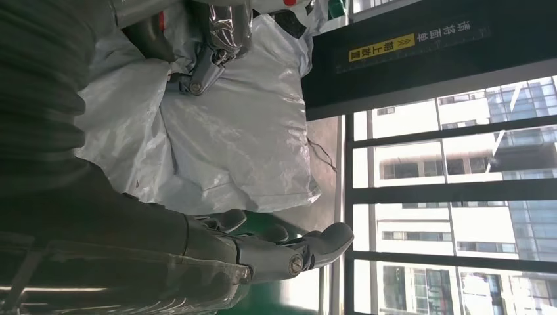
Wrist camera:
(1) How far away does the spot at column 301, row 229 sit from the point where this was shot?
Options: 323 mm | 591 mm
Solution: 591 mm
